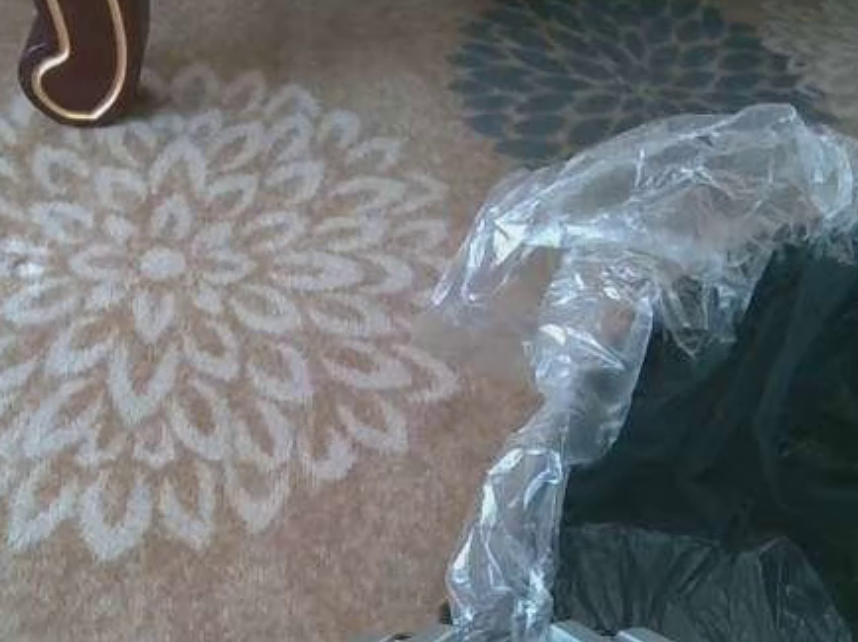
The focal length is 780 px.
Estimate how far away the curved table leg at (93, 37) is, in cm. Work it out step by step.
Actual span ≈ 8.7 cm
Edges: (28, 37), (145, 37)
Apparent span = 145 - 28 = 117 px
Depth = focal length · actual span / apparent span = 780 · 8.7 / 117 = 58.0 cm
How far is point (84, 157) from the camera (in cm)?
59.2
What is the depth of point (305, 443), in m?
0.496
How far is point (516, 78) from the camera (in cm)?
71.5
